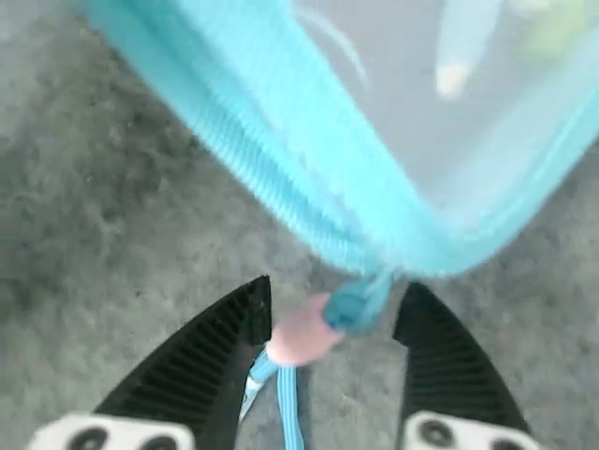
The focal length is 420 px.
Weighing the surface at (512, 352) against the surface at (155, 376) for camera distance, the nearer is the surface at (155, 376).
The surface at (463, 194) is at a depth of 145mm.
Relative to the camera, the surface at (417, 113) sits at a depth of 142mm.
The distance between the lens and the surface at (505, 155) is 143mm.
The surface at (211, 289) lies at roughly 151mm from the camera.
